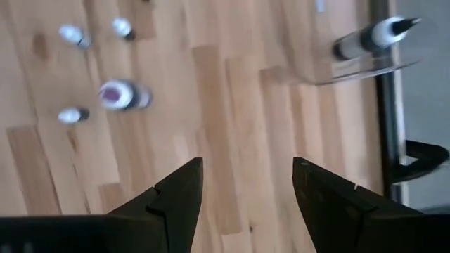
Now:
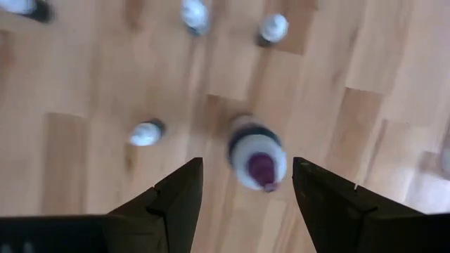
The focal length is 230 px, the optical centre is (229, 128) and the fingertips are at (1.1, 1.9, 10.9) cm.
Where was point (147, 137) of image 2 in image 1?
[74, 115]
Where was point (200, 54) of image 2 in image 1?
[92, 58]
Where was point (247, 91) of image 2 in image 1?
[131, 71]
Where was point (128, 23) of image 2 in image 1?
[39, 55]
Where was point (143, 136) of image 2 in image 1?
[72, 116]
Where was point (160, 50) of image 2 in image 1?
[66, 64]
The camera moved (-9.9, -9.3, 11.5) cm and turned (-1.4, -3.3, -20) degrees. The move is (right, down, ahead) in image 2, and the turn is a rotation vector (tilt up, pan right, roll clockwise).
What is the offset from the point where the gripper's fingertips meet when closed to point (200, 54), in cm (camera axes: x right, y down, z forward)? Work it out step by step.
In image 1: (92, 58)
Lens distortion: small
Without the rotation = (92, 58) rotated by (1.4, 3.3, 20) degrees = (140, 14)
Shift in x = 140 - 200 = -60 px
Pixels from centre = 140 - 229 = -89 px
Depth = (focal length * move right - pixels from centre * move ahead) / shift = (230 * (-9.9) - (-89) * 11.5) / (-60) = (-2277 - (-1023.5)) / (-60) = -1253.5 / (-60) = 20.9 cm
Right of the camera = (x - centre x) * depth / focal length = (200 - 229) * 20.9 / 230 = -2.6 cm
Down from the camera = (y - centre y) * depth / focal length = (54 - 128) * 20.9 / 230 = -6.7 cm
From the fingertips = (right, down, depth) - fingertips = (-2.6, -6.7, 20.9) - (1.1, 1.9, 10.9) = (-3.7, -8.6, 10.0) cm
If I closed now, would that point be between the fingertips? no
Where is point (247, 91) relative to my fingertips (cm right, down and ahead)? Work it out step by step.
In image 1: (131, 71)
Lens distortion: small
Without the rotation = (131, 71) rotated by (1.4, 3.3, 20) degrees = (171, 39)
Shift in x = 171 - 247 = -76 px
Pixels from centre = 171 - 229 = -58 px
Depth = (focal length * move right - pixels from centre * move ahead) / shift = (230 * (-9.9) - (-58) * 11.5) / (-76) = (-2277 - (-667)) / (-76) = -1610 / (-76) = 21.2 cm
Right of the camera = (x - centre x) * depth / focal length = (247 - 229) * 21.2 / 230 = 1.7 cm
Down from the camera = (y - centre y) * depth / focal length = (91 - 128) * 21.2 / 230 = -3.4 cm
From the fingertips = (right, down, depth) - fingertips = (1.7, -3.4, 21.2) - (1.1, 1.9, 10.9) = (0.6, -5.3, 10.3) cm
If I closed now, would that point be between the fingertips? no
